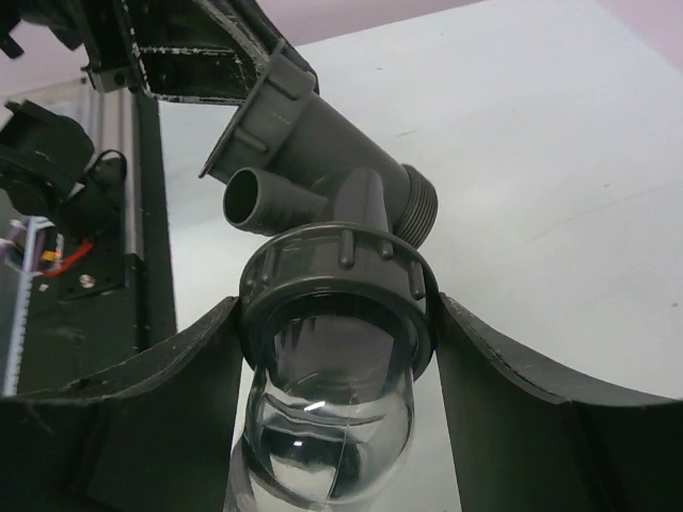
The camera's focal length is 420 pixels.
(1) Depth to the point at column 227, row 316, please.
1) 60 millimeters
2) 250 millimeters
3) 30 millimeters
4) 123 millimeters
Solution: 4
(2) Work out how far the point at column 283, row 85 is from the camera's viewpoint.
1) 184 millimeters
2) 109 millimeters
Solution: 1
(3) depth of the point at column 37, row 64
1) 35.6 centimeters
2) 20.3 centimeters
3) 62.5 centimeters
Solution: 3
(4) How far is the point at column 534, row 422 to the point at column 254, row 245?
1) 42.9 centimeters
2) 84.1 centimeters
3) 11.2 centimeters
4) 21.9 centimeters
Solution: 1
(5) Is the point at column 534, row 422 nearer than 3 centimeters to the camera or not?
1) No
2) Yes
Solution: 1
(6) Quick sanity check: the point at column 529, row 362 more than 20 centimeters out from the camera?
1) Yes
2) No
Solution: 2
